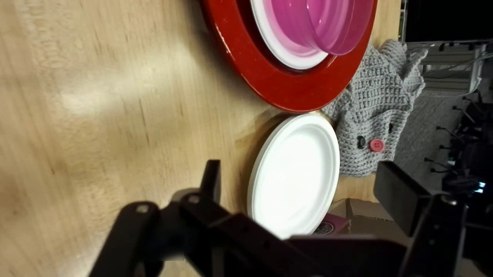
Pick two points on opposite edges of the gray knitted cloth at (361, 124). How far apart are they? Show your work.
Physical span ≈ 19.2 cm
Edge pixels: (341, 174), (397, 41)
Apparent span = √((397 − 341)² + (174 − 41)²) = 144 px
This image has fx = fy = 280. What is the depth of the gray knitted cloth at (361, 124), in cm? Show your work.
Distance from the camera = focal length × physical span / apparent span = 280 × 19.2 / 144 = 37.3 cm
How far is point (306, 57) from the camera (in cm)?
27.1
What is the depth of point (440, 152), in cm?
310.9
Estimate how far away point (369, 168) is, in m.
0.378
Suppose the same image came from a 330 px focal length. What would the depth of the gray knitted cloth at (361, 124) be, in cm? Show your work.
Distance from the camera = focal length × physical span / apparent span = 330 × 19.2 / 144 = 44.0 cm
